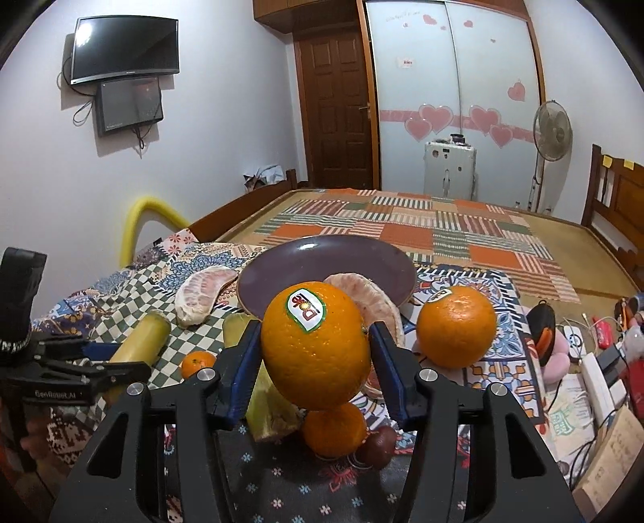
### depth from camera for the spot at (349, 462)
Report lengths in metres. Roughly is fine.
0.12 metres.

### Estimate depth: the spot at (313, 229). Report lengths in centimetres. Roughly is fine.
92 centimetres.

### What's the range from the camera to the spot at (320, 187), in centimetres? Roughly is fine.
291 centimetres.

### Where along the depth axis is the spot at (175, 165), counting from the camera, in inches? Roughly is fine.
50 inches.

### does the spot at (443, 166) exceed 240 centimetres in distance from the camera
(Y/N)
N.

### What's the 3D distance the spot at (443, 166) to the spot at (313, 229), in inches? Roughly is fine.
46 inches.

